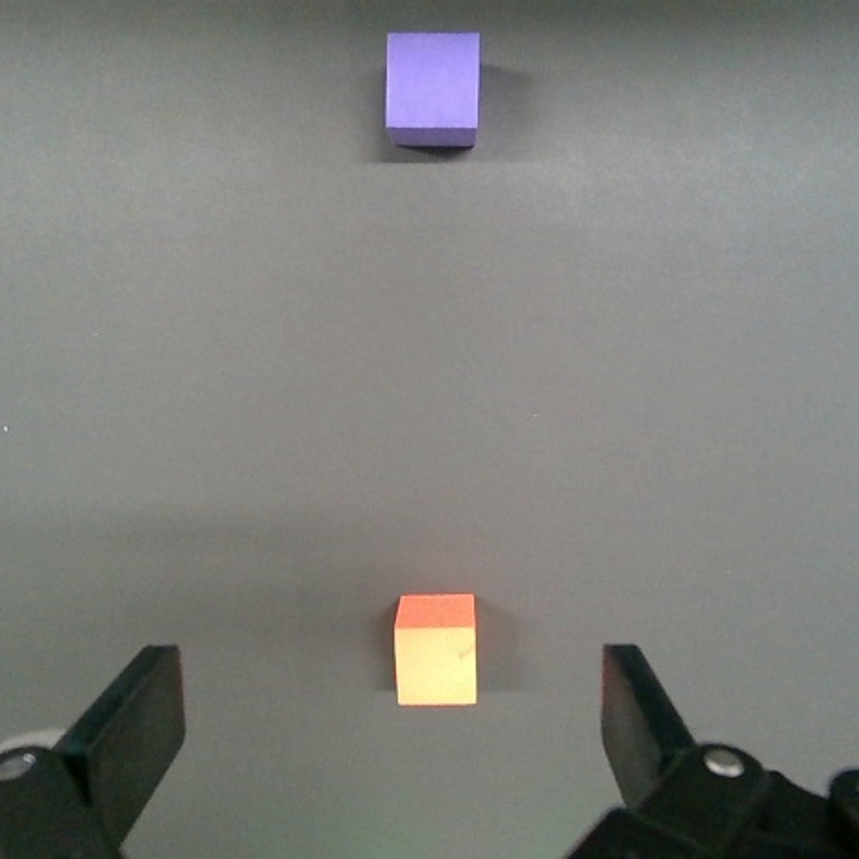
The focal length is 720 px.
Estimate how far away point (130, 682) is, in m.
0.14
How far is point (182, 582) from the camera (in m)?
0.60
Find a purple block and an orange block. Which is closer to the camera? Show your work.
Purple block: pixel (435, 87), depth ≈ 47.6 cm
Orange block: pixel (435, 647), depth ≈ 53.2 cm
Depths: 47.6 < 53.2
Closer: purple block
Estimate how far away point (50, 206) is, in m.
0.55
